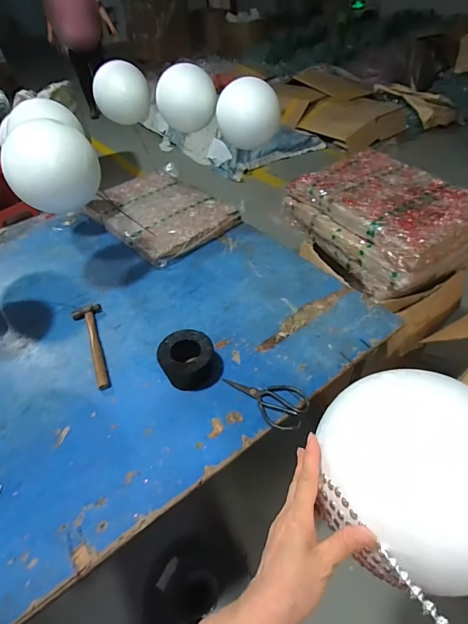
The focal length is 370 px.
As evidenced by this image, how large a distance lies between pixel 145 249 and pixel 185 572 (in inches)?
37.45

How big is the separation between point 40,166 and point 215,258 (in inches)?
20.71

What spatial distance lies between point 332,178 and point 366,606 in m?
1.275

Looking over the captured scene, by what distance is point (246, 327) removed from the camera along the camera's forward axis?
931 mm

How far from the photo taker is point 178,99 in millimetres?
1251

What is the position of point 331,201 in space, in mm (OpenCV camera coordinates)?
(292, -331, 1104)

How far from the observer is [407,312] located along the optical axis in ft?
3.421

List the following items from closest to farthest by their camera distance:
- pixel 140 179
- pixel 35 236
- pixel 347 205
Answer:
pixel 347 205 < pixel 35 236 < pixel 140 179

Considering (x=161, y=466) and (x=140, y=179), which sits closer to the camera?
(x=161, y=466)

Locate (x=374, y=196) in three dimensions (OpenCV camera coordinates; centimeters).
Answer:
(41.8, -34.5, 109.6)

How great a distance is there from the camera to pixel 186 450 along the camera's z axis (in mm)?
703

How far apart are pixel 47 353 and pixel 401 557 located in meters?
0.869

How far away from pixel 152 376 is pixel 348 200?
752mm

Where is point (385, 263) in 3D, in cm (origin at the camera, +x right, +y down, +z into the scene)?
(39.8, -12.9, 97.1)

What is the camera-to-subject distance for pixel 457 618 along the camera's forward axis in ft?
3.507

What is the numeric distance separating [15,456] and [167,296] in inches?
20.28

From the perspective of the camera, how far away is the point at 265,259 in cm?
113.7

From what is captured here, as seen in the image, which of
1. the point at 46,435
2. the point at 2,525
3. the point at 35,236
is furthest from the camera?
the point at 35,236

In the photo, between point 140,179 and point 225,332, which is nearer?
point 225,332

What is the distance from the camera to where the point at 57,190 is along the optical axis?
827mm

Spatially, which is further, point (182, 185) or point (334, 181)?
point (182, 185)

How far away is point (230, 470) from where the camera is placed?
1.158m

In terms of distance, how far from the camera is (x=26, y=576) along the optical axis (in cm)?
57.8
